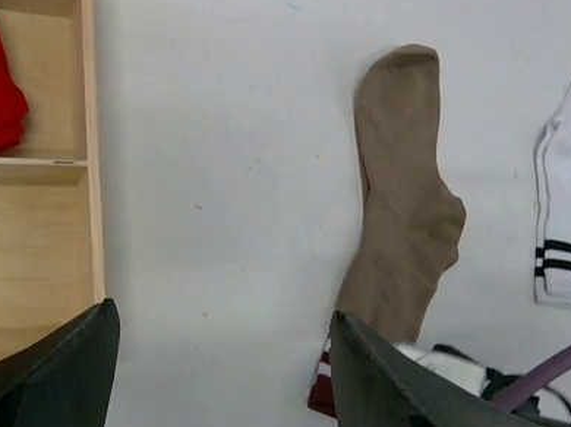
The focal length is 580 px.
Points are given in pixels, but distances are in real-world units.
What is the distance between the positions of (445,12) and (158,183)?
1.042 ft

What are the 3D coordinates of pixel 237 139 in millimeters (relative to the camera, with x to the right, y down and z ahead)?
(-35, -54, 423)

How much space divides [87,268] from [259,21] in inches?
9.15

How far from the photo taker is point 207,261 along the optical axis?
1.308ft

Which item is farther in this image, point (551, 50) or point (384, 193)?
point (551, 50)

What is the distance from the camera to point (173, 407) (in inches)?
14.67

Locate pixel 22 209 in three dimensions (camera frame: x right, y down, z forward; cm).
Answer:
(-16.2, -0.2, 34.3)

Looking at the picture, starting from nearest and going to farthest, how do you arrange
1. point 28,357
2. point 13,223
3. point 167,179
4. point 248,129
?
1. point 28,357
2. point 13,223
3. point 167,179
4. point 248,129

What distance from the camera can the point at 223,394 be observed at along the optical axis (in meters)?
0.39

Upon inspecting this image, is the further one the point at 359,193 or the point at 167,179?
the point at 359,193

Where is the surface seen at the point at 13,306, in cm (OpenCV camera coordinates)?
(-16.4, 5.6, 33.3)

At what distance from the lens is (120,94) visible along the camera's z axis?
1.268ft

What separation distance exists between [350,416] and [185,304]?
0.28 m

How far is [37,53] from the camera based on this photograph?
0.36 m

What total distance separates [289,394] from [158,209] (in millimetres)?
164

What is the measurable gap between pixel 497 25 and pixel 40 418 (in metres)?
0.57

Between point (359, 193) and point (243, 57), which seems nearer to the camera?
point (243, 57)

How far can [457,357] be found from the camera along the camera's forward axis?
33.4 centimetres

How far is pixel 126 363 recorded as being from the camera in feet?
1.19

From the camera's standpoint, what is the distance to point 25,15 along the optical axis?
1.185 ft

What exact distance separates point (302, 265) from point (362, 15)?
0.22m

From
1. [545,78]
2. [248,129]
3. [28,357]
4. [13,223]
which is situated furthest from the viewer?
[545,78]

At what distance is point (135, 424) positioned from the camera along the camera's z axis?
360mm
